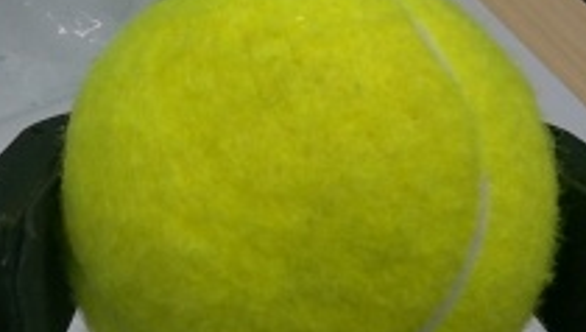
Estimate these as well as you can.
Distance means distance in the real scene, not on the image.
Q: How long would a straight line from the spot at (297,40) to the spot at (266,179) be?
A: Somewhere around 15 mm.
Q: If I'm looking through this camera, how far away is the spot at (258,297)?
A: Estimated at 64 mm.
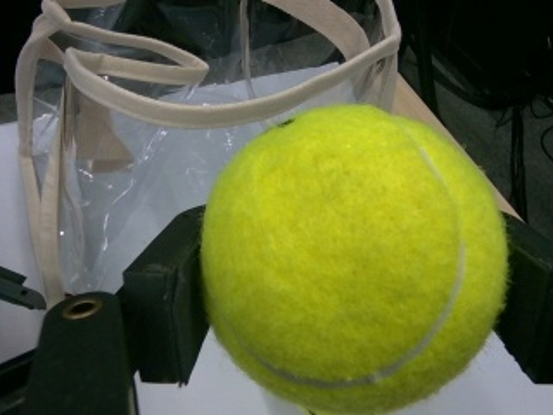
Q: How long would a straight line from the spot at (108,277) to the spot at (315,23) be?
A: Somewhere around 270 mm.
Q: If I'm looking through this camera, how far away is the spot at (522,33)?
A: Estimated at 1247 mm.
